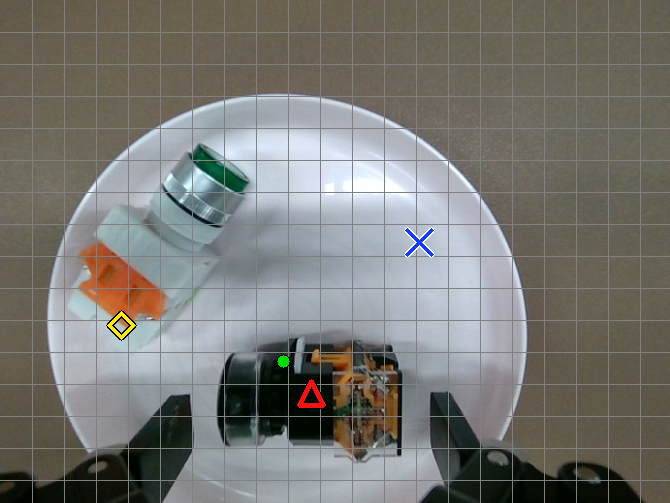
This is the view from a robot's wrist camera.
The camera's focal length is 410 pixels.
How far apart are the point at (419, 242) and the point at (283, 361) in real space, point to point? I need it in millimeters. 71 millimeters
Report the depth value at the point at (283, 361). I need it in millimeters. 156 millimeters
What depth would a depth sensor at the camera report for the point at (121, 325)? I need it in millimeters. 150 millimeters
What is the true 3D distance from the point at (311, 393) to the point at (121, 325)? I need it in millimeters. 75 millimeters
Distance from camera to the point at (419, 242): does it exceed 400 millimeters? no
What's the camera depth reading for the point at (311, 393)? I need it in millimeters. 148 millimeters
